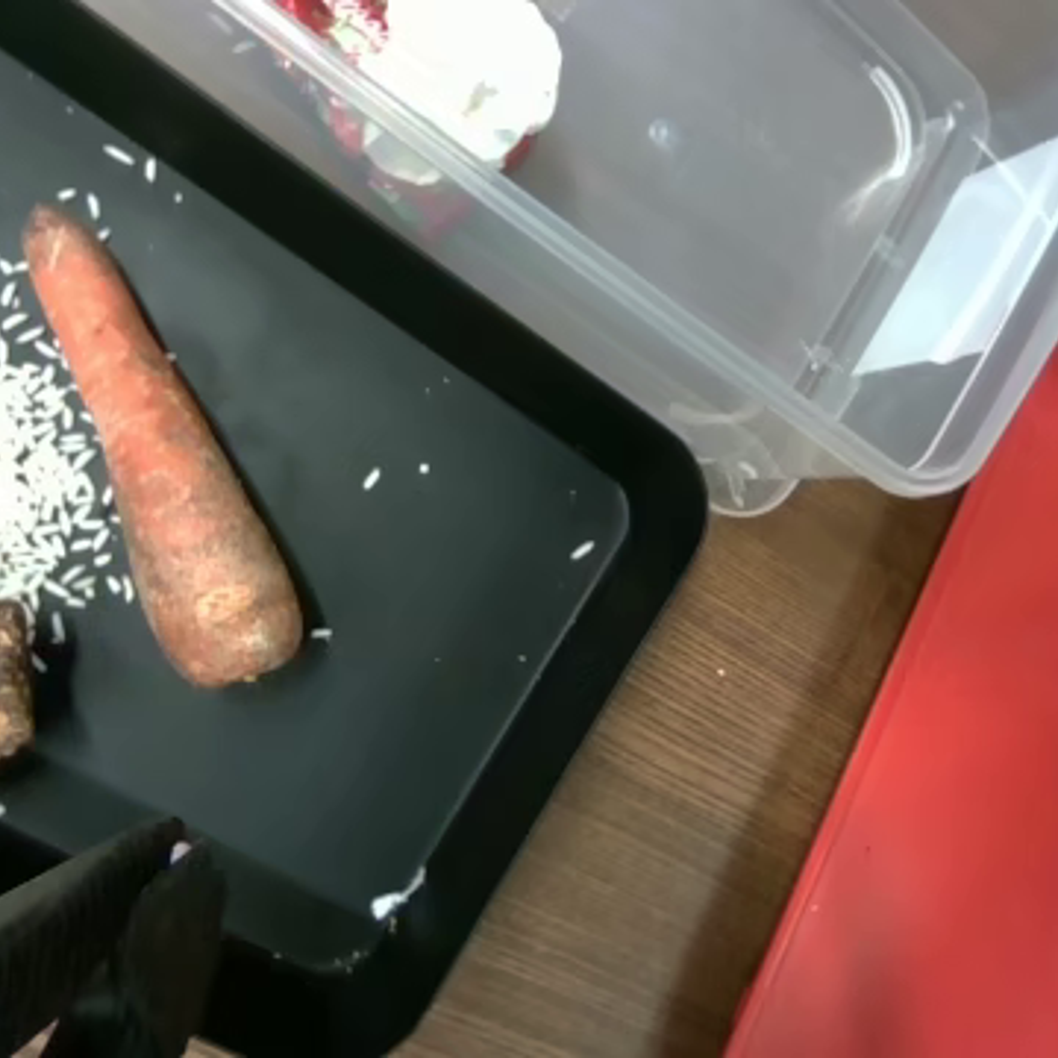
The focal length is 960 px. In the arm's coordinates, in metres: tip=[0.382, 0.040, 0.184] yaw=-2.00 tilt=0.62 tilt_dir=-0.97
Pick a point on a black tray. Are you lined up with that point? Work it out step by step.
Black tray: pixel (465, 733)
Going straight down, the gripper lands at: (437, 686)
Gap right in the image: about 0.009 m
Gap up in the image: about -0.015 m
Image right, in the arm's axes = (cos(yaw), sin(yaw)) = (cos(-2.00), sin(-2.00)) = (-0.416, -0.909)
Image up, in the arm's axes = (-sin(yaw), cos(yaw)) = (0.909, -0.416)
Move = gap right * image right + gap up * image up = 0.009 * (-0.416, -0.909) + (-0.015) * (0.909, -0.416) = (-0.017, -0.002) m
Target = tip + move = (0.382, 0.040) + (-0.017, -0.002) = (0.365, 0.038) m
Distance to move = sqrt((-0.017)^2 + (-0.002)^2) = 0.017 m
Lined up (within 0.02 m)? 0.017 < 0.02, so yes
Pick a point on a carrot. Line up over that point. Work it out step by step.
Carrot: pixel (157, 483)
Going straight down, the gripper lands at: (437, 686)
Gap right in the image: about -0.070 m
Gap up in the image: about 0.053 m
Image right, in the arm's axes = (cos(yaw), sin(yaw)) = (cos(-2.00), sin(-2.00)) = (-0.416, -0.909)
Image up, in the arm's axes = (-sin(yaw), cos(yaw)) = (0.909, -0.416)
Move = gap right * image right + gap up * image up = -0.070 * (-0.416, -0.909) + 0.053 * (0.909, -0.416) = (0.077, 0.042) m
Target = tip + move = (0.382, 0.040) + (0.077, 0.042) = (0.459, 0.082) m
Distance to move = sqrt(0.077^2 + 0.042^2) = 0.088 m
Lined up already (within 0.02 m)? 0.088 >= 0.02, so no
